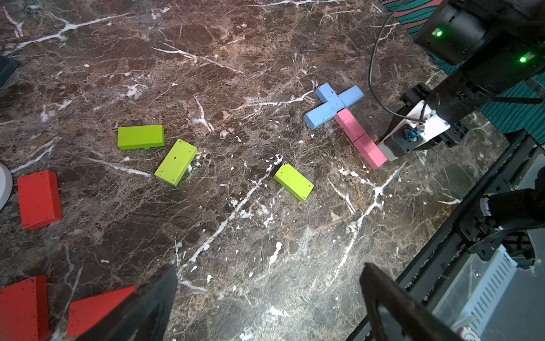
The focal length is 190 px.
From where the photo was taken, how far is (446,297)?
0.305 meters

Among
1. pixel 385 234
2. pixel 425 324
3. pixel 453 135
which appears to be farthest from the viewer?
pixel 385 234

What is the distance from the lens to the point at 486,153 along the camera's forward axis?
440 millimetres

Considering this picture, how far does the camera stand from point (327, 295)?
0.893 ft

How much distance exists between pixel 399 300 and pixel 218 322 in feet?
0.793

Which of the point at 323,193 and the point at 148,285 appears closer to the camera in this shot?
the point at 148,285

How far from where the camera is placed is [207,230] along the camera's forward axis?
0.268m

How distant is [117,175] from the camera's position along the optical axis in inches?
10.56

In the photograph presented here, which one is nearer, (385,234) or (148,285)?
(148,285)

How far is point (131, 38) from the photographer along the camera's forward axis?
0.349 metres

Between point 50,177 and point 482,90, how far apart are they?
54.8 centimetres

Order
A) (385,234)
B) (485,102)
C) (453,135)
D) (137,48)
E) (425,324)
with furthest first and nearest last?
(137,48) > (385,234) > (453,135) > (485,102) > (425,324)

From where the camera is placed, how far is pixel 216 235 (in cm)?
26.9

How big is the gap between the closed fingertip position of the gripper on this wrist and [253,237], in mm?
190

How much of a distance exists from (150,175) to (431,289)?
18.50 inches

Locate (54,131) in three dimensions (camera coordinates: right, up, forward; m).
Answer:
(-0.304, 0.044, 0.270)

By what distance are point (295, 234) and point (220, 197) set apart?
12.5 cm

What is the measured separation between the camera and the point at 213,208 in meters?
0.280

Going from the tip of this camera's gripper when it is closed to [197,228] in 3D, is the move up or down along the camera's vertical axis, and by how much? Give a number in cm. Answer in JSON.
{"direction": "down", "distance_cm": 3.1}

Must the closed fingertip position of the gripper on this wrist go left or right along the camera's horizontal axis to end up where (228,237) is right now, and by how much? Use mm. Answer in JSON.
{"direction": "left", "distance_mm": 56}

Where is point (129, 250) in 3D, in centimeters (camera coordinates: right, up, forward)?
(-17.6, -10.1, 24.2)

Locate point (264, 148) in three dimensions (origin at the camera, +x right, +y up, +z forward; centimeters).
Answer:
(-0.5, 2.8, 33.0)

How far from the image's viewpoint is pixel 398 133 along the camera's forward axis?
277 mm

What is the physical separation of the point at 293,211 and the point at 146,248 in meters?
0.208

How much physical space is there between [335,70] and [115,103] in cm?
43.3

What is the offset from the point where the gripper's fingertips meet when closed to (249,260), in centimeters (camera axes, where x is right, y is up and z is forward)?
(-2.5, -7.4, 17.2)

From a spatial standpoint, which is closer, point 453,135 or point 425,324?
point 425,324
